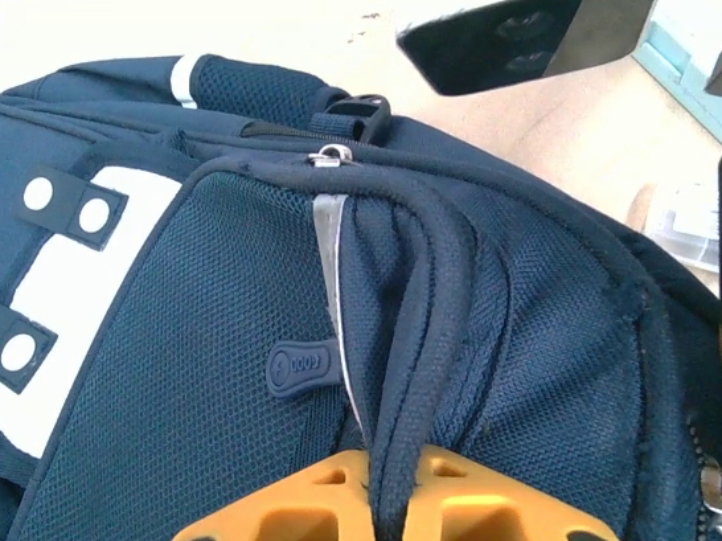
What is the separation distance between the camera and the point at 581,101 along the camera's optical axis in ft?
0.91

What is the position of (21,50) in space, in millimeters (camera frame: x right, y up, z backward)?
(-258, 167, -404)

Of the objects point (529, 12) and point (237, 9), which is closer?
point (529, 12)

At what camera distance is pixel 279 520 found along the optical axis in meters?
0.07

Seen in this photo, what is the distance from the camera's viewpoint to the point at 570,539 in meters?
0.06

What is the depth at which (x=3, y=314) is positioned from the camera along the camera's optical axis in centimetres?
20.2

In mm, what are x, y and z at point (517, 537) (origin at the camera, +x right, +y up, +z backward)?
(20, -34, -63)

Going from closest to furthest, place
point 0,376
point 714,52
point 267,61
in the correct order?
point 0,376 → point 714,52 → point 267,61

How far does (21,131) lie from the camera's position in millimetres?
239

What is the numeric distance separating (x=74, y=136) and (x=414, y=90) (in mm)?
180

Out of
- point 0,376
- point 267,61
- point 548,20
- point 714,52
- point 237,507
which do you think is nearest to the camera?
point 237,507

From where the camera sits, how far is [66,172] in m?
0.22

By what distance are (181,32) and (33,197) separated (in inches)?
8.18

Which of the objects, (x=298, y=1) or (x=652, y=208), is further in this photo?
(x=298, y=1)

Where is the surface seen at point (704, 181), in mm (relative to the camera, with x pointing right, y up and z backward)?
(166, 43, -242)

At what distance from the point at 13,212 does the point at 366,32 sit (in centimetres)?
22.9

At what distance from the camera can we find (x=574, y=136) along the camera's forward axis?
26.9 cm

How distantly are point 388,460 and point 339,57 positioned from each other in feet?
1.00

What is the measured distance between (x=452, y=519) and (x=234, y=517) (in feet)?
0.10

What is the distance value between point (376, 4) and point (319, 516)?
1.141ft

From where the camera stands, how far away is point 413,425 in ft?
0.24

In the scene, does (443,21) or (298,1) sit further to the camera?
(298,1)

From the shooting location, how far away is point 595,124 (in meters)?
0.27
